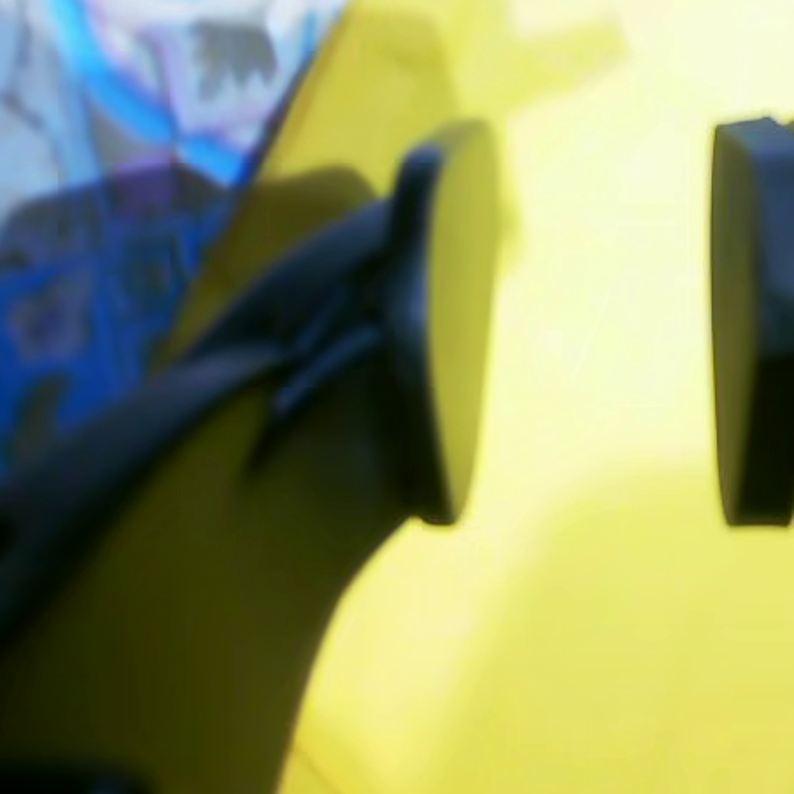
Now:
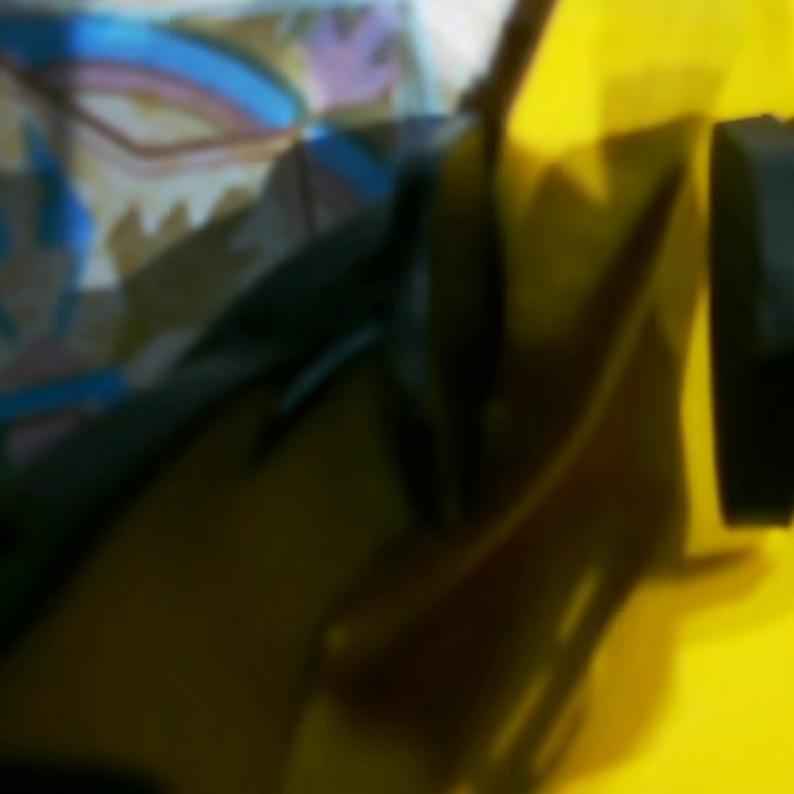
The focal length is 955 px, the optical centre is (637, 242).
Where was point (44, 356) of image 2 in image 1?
out of view
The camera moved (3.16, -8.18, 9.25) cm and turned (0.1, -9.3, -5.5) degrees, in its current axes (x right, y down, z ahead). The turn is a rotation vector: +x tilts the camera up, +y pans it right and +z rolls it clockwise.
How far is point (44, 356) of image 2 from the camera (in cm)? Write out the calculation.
In image 1: out of view, so can't triangulate
Depth by eye ~ 10.2 cm
